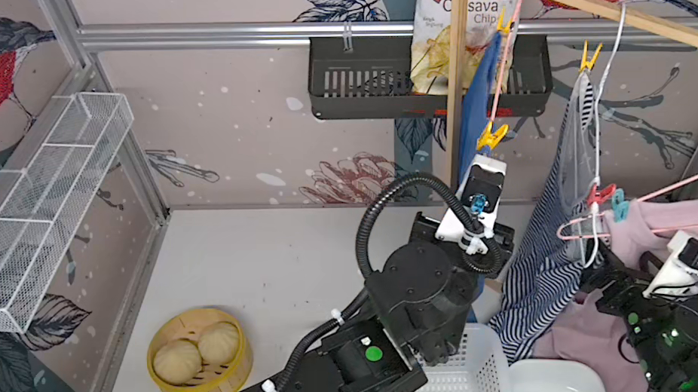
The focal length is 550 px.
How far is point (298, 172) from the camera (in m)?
1.232
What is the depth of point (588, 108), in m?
0.856
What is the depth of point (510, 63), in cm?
89.4
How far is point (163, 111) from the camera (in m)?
1.093
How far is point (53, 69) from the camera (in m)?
0.924
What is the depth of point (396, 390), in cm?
48.8
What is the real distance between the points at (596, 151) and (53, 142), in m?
0.798
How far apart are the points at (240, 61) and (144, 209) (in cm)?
43.4
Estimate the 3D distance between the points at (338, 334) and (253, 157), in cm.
79.0
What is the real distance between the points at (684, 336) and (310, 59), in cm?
69.2
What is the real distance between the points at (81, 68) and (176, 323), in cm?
48.1
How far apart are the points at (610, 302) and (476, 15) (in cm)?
48.5
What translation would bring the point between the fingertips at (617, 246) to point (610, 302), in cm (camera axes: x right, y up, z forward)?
-3.9, -7.3, -7.2
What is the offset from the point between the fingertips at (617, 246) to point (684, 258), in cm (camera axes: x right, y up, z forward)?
3.3, -1.6, -11.6
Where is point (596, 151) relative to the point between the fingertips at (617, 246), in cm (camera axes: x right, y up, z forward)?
-6.9, 11.5, -10.5
